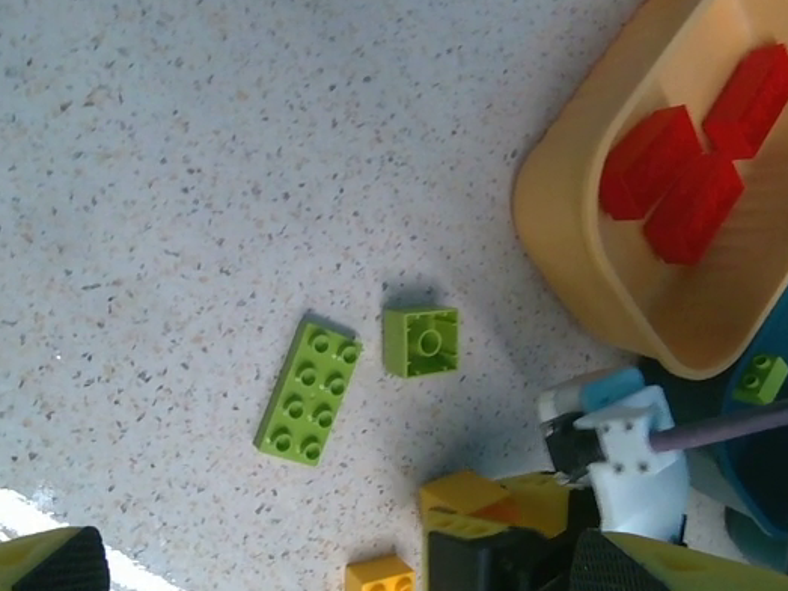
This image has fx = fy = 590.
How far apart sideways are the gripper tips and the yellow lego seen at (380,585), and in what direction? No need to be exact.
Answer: right 2 cm
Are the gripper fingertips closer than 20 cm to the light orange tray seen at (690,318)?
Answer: no
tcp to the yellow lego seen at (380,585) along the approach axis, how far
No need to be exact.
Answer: 14 cm
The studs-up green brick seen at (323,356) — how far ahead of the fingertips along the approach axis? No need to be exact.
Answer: 17 cm
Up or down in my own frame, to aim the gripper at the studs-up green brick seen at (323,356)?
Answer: down
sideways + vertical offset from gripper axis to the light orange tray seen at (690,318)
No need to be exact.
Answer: right 21 cm and down 8 cm
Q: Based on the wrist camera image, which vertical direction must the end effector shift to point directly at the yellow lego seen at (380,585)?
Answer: down
